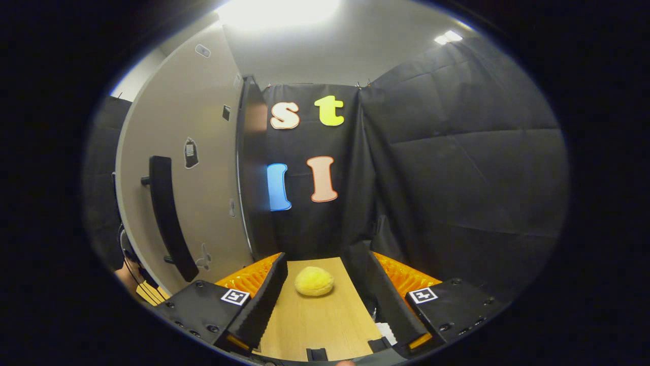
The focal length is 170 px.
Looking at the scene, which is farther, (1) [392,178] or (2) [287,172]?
(2) [287,172]

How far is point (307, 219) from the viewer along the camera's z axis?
3.208ft

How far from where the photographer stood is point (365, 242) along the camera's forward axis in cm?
98.1

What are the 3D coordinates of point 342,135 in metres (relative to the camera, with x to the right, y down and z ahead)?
(0.107, -0.389, 1.031)

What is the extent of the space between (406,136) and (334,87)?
0.763 m

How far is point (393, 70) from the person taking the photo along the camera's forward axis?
2.234 ft

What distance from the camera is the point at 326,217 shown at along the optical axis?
1.003 metres

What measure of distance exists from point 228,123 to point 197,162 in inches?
6.61

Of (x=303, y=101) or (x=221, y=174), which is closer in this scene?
(x=221, y=174)

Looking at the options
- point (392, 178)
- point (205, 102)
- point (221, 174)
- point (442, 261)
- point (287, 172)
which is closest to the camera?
point (205, 102)

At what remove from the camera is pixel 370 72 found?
1070 mm

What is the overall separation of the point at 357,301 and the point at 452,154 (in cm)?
73.4

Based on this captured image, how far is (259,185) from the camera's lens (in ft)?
1.824

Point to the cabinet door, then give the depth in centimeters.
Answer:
(213, 203), 26.1 centimeters

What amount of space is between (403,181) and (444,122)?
1.243ft

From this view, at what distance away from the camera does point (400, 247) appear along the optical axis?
788 mm

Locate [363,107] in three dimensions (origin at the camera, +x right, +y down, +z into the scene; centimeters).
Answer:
(26.8, -64.2, 100.1)

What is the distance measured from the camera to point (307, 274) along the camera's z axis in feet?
1.847
